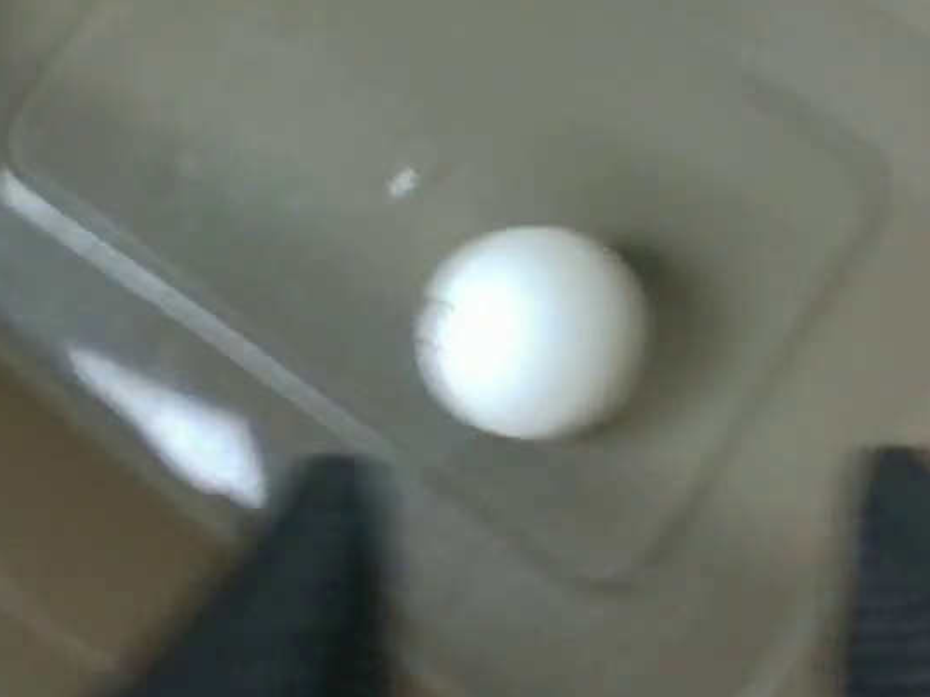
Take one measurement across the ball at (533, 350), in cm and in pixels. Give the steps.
True size ≈ 4.2 cm
Endpoints: (533, 225), (533, 440)
Apparent size = 440 - 225 = 215 px
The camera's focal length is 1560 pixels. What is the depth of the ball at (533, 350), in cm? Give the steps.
Depth = focal length * true size / apparent size = 1560 * 4.2 / 215 = 30.5 cm
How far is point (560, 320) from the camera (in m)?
0.30
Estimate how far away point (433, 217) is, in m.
0.35
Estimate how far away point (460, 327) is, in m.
0.31
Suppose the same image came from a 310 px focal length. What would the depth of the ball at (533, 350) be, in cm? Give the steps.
Depth = focal length * true size / apparent size = 310 * 4.2 / 215 = 6.1 cm
